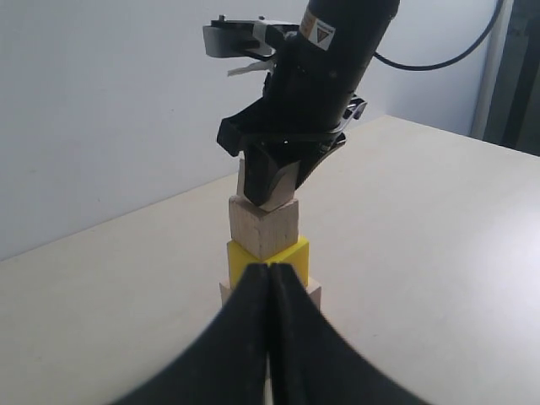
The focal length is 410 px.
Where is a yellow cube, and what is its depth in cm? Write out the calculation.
Position in the image: (295, 255)
Edge pixels: (229, 263), (308, 261)
Size in pixels = √((308 - 229)² + (263 - 261)²) = 79 px
True size ≈ 8.1 cm
Distance from the camera = focal length × true size / size in pixels = 410 × 8.1 / 79 = 42.0 cm
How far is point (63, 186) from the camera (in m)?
0.652
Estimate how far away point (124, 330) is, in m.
0.505
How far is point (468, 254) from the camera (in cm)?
60.9
